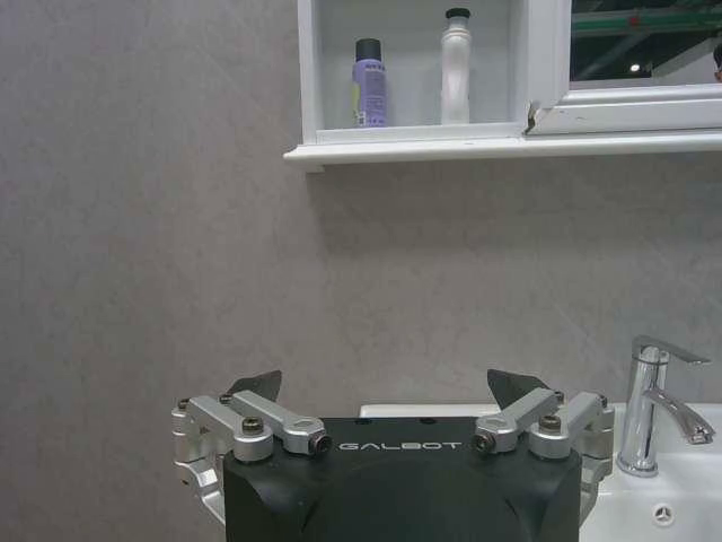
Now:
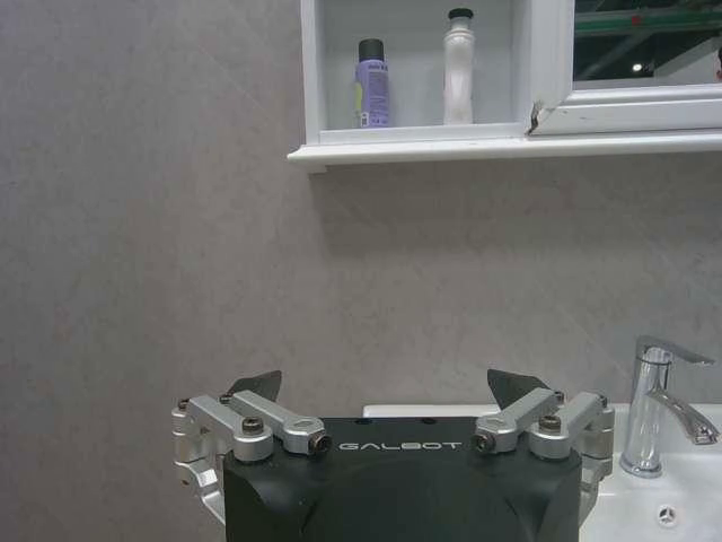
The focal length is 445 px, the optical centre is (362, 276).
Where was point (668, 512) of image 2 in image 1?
[664, 511]
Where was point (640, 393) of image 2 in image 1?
[636, 393]
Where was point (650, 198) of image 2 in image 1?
[647, 198]
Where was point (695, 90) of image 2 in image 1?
[691, 90]
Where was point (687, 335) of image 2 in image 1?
[684, 335]
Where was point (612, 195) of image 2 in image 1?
[609, 195]
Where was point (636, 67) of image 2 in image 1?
[634, 67]
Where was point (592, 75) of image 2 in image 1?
[590, 75]
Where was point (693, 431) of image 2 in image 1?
[689, 431]
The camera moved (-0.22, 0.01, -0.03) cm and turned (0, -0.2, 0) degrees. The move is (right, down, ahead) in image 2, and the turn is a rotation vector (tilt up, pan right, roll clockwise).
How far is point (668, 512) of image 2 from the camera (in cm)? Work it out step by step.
Match in image 1: (664, 511)
Lens distortion: small
Without the rotation = (664, 511) rotated by (0, 0.2, 0) degrees = (666, 512)
Disparity in x = 666 − 668 = -2 px, too small to triangulate
Depth ≈ 55.2 cm
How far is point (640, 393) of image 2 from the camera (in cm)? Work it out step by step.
Match in image 1: (636, 393)
Lens distortion: small
Without the rotation = (636, 393) rotated by (0, 0.2, 0) degrees = (638, 393)
Disparity in x = 638 − 640 = -2 px, too small to triangulate
Depth ≈ 57.7 cm
